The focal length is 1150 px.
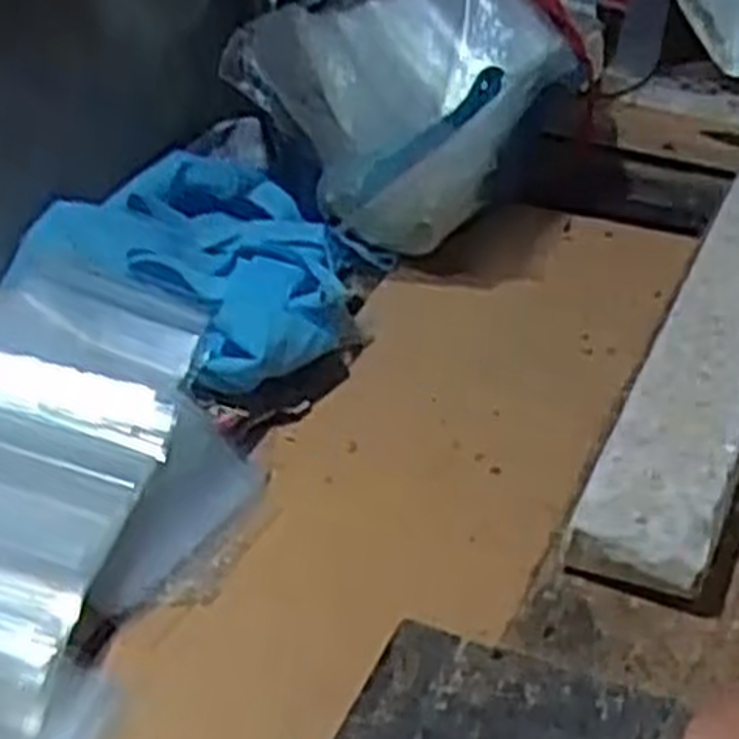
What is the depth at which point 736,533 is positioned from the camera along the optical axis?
1.805 ft

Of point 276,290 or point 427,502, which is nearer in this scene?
point 427,502

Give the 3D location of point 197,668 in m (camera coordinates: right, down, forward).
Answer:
(-0.077, 0.134, 0.517)

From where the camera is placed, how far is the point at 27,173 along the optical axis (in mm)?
680

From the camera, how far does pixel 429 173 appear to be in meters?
0.74

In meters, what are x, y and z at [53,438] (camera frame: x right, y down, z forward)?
(-0.153, 0.034, 0.565)

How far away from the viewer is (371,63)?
799 mm

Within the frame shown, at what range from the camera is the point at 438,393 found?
2.209 ft

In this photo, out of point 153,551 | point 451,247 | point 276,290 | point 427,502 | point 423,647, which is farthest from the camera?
point 451,247

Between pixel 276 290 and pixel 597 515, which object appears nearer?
pixel 597 515

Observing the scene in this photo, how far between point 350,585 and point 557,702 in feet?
0.50

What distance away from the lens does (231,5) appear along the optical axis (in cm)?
80.3

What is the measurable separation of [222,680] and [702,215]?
1.733ft

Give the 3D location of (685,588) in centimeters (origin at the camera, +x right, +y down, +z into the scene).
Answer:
(13.9, 9.7, 49.8)

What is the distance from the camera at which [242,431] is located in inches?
25.05

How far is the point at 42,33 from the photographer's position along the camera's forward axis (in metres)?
0.68

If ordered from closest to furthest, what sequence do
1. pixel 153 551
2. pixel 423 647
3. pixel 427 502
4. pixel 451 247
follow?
1. pixel 423 647
2. pixel 153 551
3. pixel 427 502
4. pixel 451 247

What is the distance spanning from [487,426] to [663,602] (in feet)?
0.56

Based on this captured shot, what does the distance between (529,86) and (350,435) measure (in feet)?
0.94

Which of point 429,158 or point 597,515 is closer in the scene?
point 597,515

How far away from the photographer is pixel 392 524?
0.60 metres

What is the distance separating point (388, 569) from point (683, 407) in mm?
170

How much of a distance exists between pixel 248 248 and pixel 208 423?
0.18m
